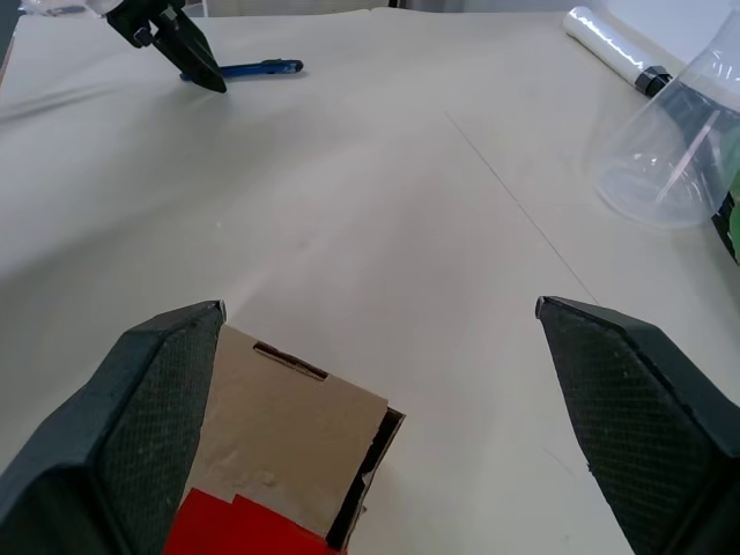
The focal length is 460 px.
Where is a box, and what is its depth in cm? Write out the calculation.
Location: (296, 439)
Opposite edges: (254, 502), (315, 368)
Size in the image = √((315 − 254)² + (502 − 368)²) = 147 px
Actual size ≈ 4.0 cm
Depth = focal length × actual size / size in the image = 460 × 4.0 / 147 = 12.5 cm
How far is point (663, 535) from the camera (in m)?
0.063
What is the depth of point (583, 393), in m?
0.084
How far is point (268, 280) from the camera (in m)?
0.284
